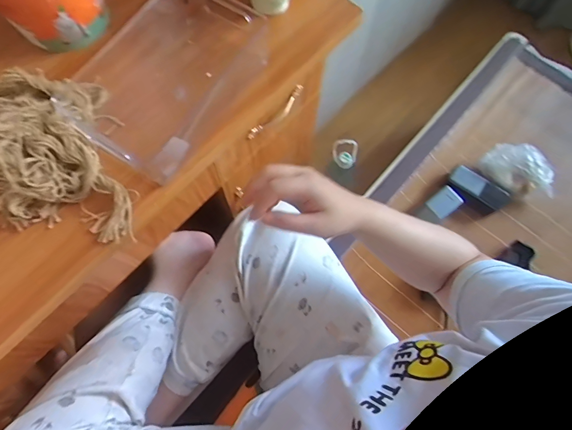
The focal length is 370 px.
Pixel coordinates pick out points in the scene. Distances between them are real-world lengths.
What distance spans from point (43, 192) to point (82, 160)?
5.9 centimetres

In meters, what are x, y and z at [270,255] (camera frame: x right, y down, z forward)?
(-0.025, 0.066, 0.593)

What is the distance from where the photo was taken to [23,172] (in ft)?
1.42

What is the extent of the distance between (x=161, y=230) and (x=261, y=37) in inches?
13.21

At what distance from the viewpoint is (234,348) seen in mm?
629

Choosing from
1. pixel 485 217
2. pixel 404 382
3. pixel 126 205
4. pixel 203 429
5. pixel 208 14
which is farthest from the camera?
pixel 485 217

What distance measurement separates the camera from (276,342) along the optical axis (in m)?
0.60

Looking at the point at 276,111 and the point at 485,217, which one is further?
the point at 485,217

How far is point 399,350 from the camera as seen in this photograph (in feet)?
1.31

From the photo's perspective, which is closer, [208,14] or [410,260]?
[410,260]

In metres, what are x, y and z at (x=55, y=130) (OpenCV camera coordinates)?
(-0.289, -0.106, 0.460)

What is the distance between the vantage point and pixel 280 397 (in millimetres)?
479

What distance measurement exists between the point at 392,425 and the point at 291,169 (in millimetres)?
254

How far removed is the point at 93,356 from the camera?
0.55 metres

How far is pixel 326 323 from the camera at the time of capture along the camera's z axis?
58.5cm

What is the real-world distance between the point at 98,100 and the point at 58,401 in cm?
41.3

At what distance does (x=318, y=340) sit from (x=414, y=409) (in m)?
0.27

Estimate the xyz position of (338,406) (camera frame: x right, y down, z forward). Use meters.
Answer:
(0.052, 0.190, 0.363)

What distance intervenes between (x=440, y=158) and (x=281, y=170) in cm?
58.6

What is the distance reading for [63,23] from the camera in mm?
497

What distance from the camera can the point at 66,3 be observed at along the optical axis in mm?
483

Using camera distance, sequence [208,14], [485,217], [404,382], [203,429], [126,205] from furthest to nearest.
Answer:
1. [485,217]
2. [203,429]
3. [208,14]
4. [126,205]
5. [404,382]

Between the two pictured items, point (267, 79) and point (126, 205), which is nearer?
point (126, 205)
